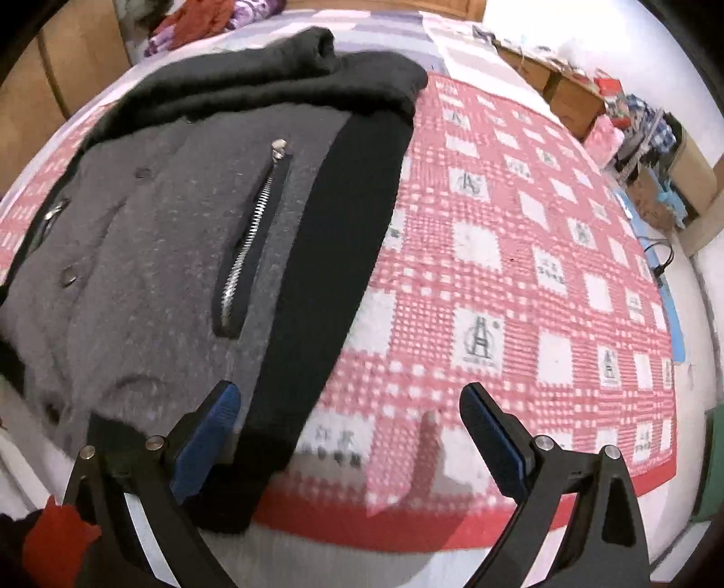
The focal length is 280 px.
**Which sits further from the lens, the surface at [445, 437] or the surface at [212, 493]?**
The surface at [445, 437]

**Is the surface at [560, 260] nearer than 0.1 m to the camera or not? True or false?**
False

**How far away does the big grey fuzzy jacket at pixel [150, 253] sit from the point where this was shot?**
0.136 m

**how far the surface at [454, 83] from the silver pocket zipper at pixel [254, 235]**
0.490 m

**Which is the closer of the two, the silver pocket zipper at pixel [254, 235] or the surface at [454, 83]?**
The silver pocket zipper at pixel [254, 235]

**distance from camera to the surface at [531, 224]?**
0.210 m

